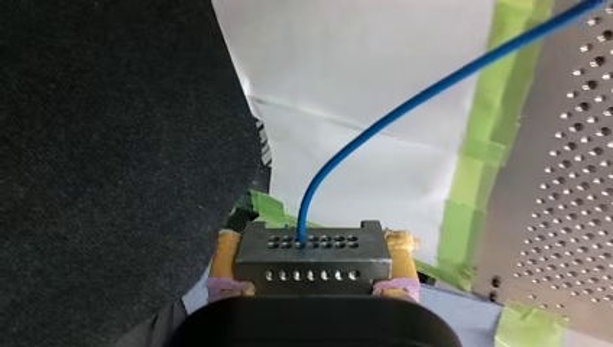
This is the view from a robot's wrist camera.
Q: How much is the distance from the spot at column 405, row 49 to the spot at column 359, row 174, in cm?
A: 18
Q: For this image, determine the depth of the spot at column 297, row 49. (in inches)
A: 19
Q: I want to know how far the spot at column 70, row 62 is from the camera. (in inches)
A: 16
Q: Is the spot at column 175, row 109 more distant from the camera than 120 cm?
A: no
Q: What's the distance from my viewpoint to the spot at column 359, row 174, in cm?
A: 54
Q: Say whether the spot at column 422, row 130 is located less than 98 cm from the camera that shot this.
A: yes
